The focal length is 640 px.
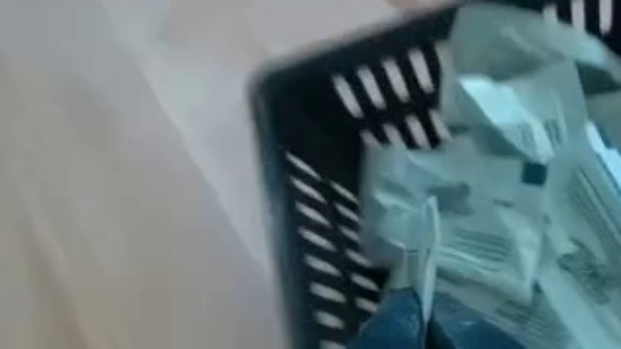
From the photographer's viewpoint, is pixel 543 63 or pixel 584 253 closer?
pixel 584 253

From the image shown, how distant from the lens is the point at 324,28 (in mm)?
234

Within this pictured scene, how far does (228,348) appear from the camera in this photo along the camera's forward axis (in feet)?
0.652

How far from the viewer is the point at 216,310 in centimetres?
20.5

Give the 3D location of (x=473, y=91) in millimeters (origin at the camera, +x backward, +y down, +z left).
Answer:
(-152, -20, -39)

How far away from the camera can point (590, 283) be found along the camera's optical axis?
130 mm

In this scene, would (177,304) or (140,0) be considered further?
(140,0)

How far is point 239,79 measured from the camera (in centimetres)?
23.9

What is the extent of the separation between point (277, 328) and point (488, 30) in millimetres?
107

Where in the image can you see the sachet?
(414,251)

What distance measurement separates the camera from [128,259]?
0.736 ft

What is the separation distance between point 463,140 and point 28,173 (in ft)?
0.577

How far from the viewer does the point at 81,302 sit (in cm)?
22.4

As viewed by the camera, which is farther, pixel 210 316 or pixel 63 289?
pixel 63 289

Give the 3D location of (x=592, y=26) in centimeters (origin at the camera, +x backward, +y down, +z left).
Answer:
(-15.7, -3.8, -7.2)

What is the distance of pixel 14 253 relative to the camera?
243 millimetres

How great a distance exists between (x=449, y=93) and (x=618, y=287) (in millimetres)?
63

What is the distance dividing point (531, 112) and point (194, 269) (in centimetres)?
12.1
